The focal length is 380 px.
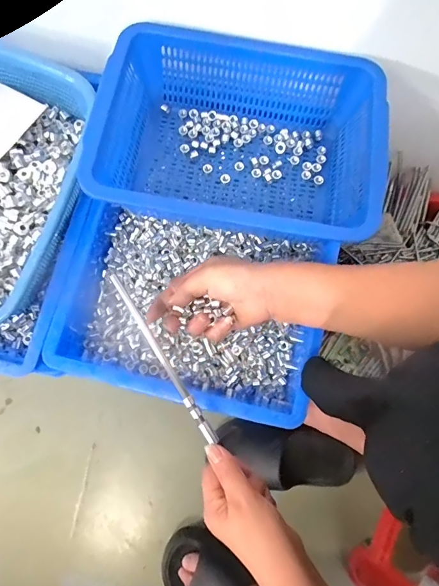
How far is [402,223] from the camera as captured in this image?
63.6 centimetres

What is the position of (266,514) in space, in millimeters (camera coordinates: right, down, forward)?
(42, 197, 340)

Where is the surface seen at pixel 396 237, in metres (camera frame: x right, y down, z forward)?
(0.294, -0.093, 0.634)

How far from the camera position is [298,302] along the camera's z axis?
1.249ft

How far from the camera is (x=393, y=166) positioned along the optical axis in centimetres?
60.9

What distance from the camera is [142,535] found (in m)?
0.677

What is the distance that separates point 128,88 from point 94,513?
0.710m

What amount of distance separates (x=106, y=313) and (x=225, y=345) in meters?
0.164

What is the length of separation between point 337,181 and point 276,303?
196 mm

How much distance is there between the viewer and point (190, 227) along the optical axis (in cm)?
48.9

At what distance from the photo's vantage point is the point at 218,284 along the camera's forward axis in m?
0.382

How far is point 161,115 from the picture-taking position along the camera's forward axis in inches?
20.05

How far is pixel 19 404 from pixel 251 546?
0.571m

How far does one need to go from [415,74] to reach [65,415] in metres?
0.787

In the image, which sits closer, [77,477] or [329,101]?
[329,101]

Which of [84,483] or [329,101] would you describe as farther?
[84,483]

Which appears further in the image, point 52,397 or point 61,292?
point 52,397

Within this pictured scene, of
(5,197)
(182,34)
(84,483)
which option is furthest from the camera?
(84,483)

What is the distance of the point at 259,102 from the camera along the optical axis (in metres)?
0.494

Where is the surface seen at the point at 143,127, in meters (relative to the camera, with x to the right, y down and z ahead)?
(-0.097, -0.214, 0.486)

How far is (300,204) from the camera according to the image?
492mm

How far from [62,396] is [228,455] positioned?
1.561ft

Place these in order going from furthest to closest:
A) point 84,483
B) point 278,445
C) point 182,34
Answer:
point 84,483
point 278,445
point 182,34
